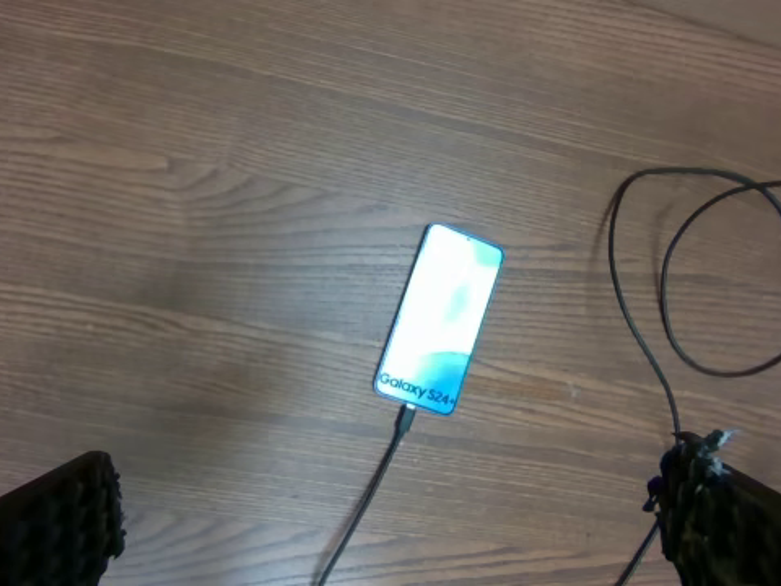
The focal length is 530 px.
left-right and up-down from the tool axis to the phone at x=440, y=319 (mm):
58 to the right; 152 down
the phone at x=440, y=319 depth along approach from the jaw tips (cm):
33.6
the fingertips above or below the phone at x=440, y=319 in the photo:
below
